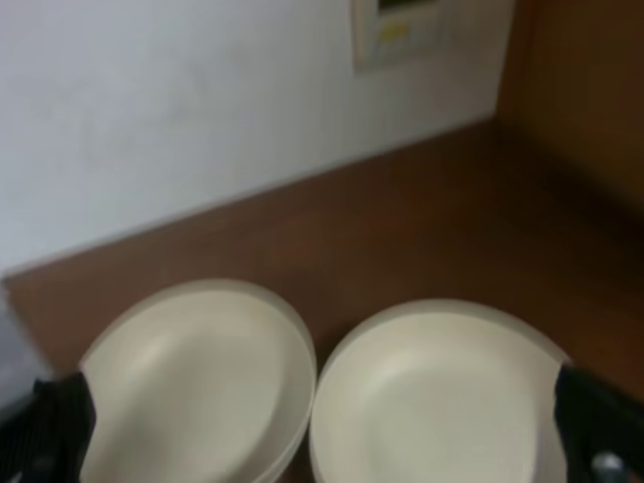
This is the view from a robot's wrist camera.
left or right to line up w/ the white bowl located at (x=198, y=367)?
Left
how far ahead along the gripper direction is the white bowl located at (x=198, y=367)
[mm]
263mm
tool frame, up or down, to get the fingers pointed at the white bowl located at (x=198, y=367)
Down
